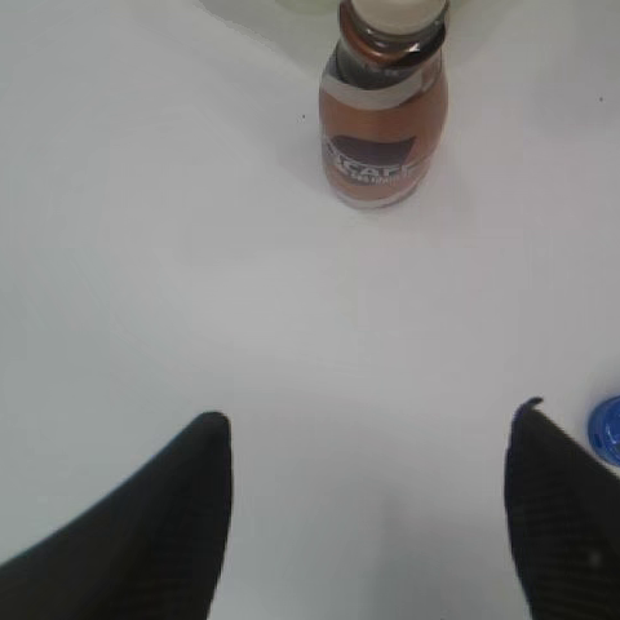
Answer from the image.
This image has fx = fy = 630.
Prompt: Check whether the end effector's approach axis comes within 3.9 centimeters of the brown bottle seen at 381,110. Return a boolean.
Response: false

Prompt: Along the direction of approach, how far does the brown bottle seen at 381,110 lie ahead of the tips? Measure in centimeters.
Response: 15.3 centimeters from the fingertips.

